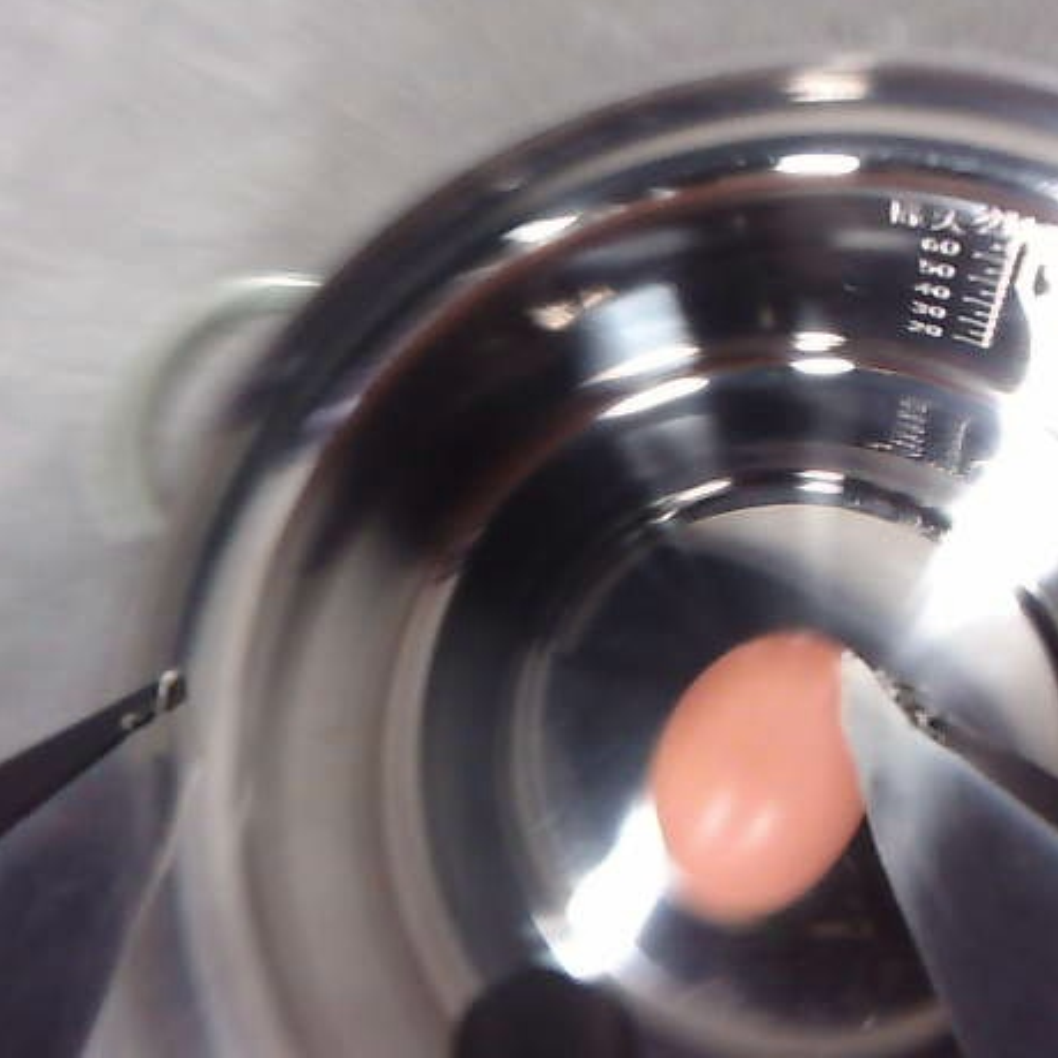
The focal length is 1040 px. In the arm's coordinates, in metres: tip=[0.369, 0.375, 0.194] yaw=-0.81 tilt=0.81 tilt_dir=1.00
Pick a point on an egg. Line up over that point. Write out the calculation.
Egg: pixel (761, 775)
Where the gripper would land: (669, 837)
Gap right in the image ≈ 0.027 m
Gap up in the image ≈ 0.002 m
Image right, in the arm's axes = (cos(yaw), sin(yaw)) = (cos(-0.81), sin(-0.81)) = (0.689, -0.724)
Image up, in the arm's axes = (-sin(yaw), cos(yaw)) = (0.724, 0.689)
Move = gap right · image right + gap up · image up = 0.027 · (0.689, -0.724) + 0.002 · (0.724, 0.689) = (0.020, -0.018) m
Goal = tip + move = (0.369, 0.375) + (0.020, -0.018) = (0.389, 0.357) m
Distance to move = √(0.020² + (-0.018)²) = 0.027 m
Lined up to begin with (within 0.02 m)? 0.027 ≥ 0.02, so no
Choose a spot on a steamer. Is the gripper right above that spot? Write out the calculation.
Steamer: pixel (462, 641)
Where the gripper would land: (669, 837)
Gap right in the image ≈ -0.041 m
Gap up in the image ≈ 0.039 m
Image right, in the arm's axes = (cos(yaw), sin(yaw)) = (cos(-0.81), sin(-0.81)) = (0.689, -0.724)
Image up, in the arm's axes = (-sin(yaw), cos(yaw)) = (0.724, 0.689)
Move = gap right · image right + gap up · image up = -0.041 · (0.689, -0.724) + 0.039 · (0.724, 0.689) = (0.000, 0.057) m
Goal = tip + move = (0.369, 0.375) + (0.000, 0.057) = (0.369, 0.432) m
Distance to move = √(0.000² + 0.057²) = 0.057 m
Lined up (within 0.02 m)? 0.057 ≥ 0.02, so no
